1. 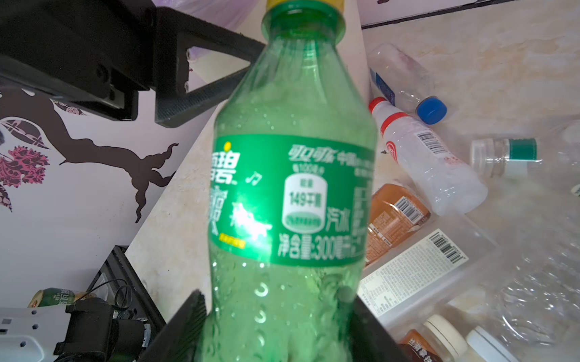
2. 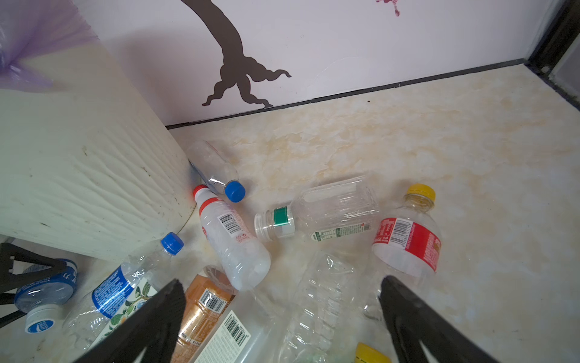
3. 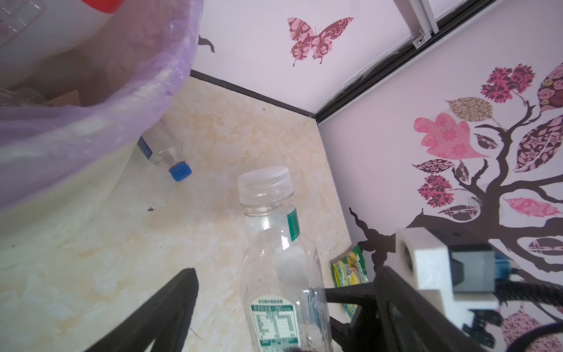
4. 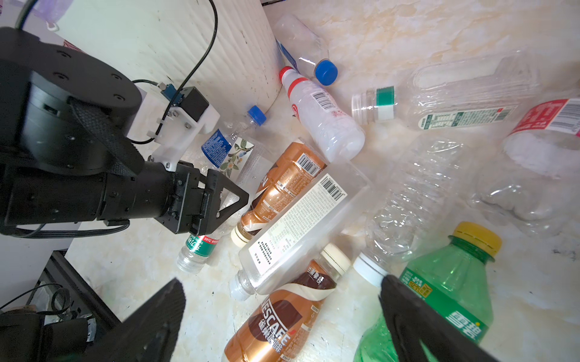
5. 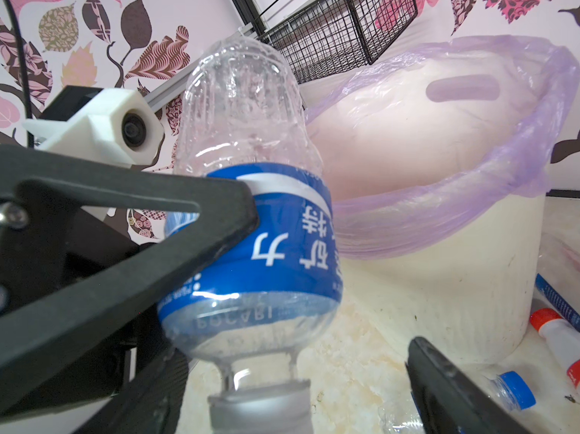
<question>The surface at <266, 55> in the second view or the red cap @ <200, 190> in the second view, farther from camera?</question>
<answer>My answer is the surface at <266, 55> in the second view.</answer>
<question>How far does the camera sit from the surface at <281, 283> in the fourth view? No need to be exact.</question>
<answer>About 229 millimeters.</answer>
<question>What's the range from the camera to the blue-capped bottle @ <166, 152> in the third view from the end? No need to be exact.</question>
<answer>Approximately 322 millimeters.</answer>
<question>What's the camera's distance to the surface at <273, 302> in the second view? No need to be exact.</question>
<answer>I'd say 261 millimeters.</answer>
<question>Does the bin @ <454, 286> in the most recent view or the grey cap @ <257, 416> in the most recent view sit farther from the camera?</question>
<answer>I'd go with the bin.</answer>
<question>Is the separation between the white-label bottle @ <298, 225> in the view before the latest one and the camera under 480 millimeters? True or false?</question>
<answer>True.</answer>
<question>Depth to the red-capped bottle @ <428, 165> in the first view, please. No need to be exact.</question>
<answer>Somewhere near 271 millimeters.</answer>
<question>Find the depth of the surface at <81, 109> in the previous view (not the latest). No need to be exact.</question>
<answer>Somewhere near 117 millimeters.</answer>
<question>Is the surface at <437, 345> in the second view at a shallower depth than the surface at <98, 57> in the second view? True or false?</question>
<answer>True.</answer>
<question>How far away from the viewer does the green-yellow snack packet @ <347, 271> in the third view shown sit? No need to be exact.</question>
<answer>It's 550 millimeters away.</answer>
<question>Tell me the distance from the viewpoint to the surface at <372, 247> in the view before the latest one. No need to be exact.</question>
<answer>226 millimeters.</answer>
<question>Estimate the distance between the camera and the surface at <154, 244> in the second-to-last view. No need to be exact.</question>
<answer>393 millimeters from the camera.</answer>
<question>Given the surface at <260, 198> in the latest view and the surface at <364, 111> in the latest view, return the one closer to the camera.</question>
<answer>The surface at <260, 198> in the latest view is in front.</answer>
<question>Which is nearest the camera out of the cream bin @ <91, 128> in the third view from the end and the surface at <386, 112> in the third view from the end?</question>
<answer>The nearer one is the cream bin @ <91, 128> in the third view from the end.</answer>
